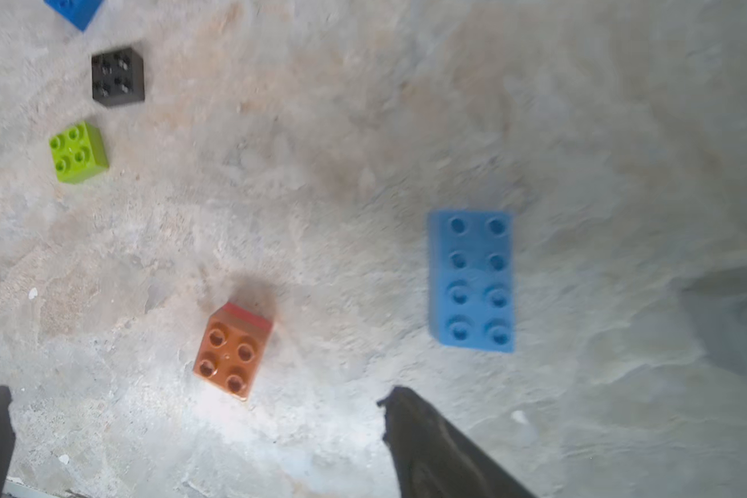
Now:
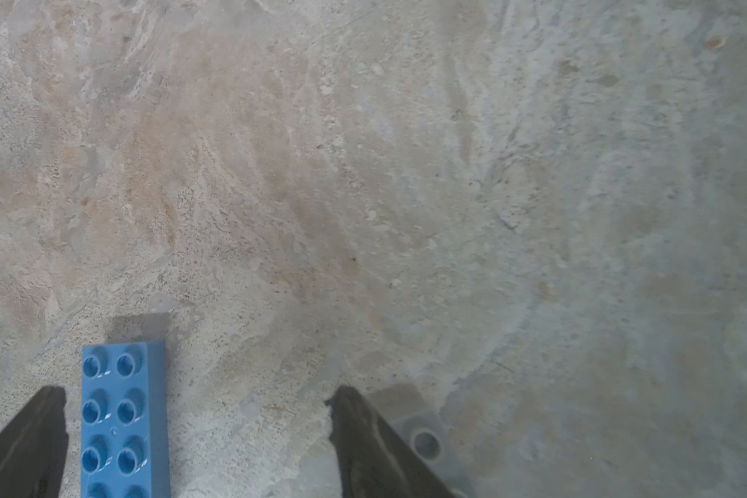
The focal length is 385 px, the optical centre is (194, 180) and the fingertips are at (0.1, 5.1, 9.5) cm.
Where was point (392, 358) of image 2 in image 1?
[741, 246]
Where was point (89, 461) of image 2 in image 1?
[454, 298]
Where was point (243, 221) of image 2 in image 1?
[591, 117]
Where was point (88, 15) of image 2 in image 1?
out of view
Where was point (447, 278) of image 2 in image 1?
out of view
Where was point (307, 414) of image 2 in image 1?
[645, 282]
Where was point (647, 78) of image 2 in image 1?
out of view
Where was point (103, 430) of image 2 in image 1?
[465, 276]
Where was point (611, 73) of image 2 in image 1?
out of view
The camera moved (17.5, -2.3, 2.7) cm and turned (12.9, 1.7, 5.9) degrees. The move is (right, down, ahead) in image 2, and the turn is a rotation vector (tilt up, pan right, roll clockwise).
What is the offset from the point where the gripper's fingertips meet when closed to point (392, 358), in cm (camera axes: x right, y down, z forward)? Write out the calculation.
Same point in image 1: (741, 246)
Lens distortion: small
Without the rotation = (741, 246) rotated by (-12.9, -1.7, -5.9) degrees = (741, 277)
Parallax in x = 741 - 392 = 349 px
Pixels from centre = 741 - 194 = 547 px
Depth = (focal length * move right - pixels from centre * move ahead) / parallax = (385 * 17.5 - 547 * 2.7) / 349 = (6737.5 - 1476.9) / 349 = 5260.6 / 349 = 15.1 cm
Right of the camera ≈ 7.8 cm
Down from the camera ≈ 6.5 cm
From the fingertips = (right, down, depth) - fingertips = (7.8, 6.5, 15.1) - (0.1, 5.1, 9.5) = (7.7, 1.4, 5.6) cm
Would closing now pinch that exact spot? no
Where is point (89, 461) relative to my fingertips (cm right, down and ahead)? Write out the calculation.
Same point in image 1: (454, 298)
Lens distortion: small
Without the rotation = (454, 298) rotated by (-12.9, -1.7, -5.9) degrees = (477, 367)
Parallax in x = 477 - 89 = 388 px
Pixels from centre = 477 - 194 = 283 px
Depth = (focal length * move right - pixels from centre * move ahead) / parallax = (385 * 17.5 - 283 * 2.7) / 388 = (6737.5 - 764.1) / 388 = 5973.4 / 388 = 15.4 cm
Right of the camera ≈ -4.2 cm
Down from the camera ≈ 10.5 cm
From the fingertips = (right, down, depth) - fingertips = (-4.2, 10.5, 15.4) - (0.1, 5.1, 9.5) = (-4.3, 5.4, 5.9) cm
Would closing now pinch that exact spot? no
